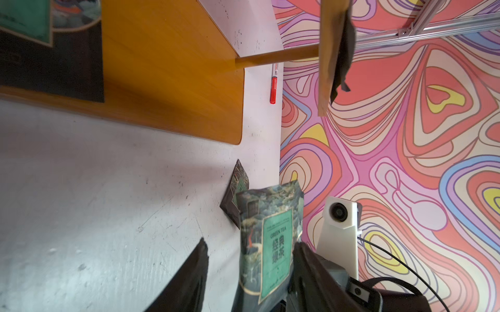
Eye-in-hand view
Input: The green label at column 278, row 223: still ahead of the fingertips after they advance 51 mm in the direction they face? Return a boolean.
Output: false
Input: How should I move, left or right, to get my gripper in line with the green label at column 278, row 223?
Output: Right, no doubt.
